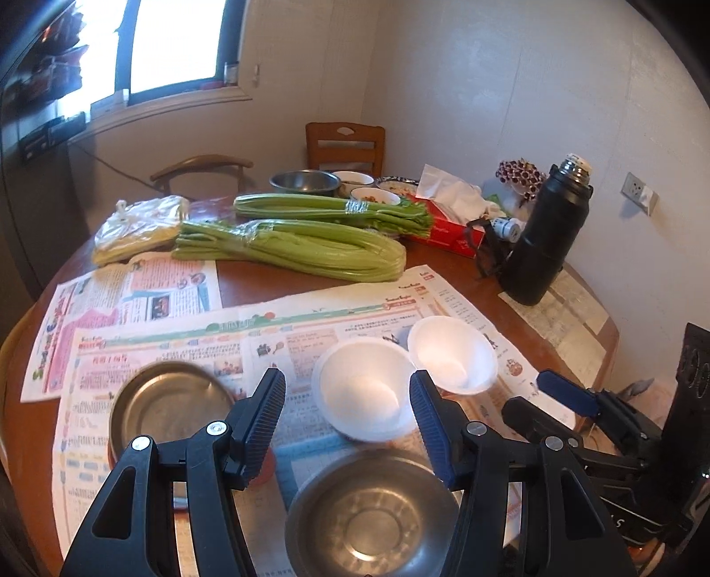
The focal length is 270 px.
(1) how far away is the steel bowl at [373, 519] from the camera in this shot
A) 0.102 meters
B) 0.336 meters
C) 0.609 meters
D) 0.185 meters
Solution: D
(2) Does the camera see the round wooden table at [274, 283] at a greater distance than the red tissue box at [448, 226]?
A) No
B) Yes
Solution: A
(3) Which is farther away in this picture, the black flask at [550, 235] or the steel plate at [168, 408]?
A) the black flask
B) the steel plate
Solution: A
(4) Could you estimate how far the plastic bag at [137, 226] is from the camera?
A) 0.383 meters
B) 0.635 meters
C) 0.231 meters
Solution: A
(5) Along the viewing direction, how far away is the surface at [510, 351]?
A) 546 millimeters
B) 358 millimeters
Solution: B
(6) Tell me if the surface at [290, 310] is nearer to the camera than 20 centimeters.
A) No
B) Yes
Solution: A
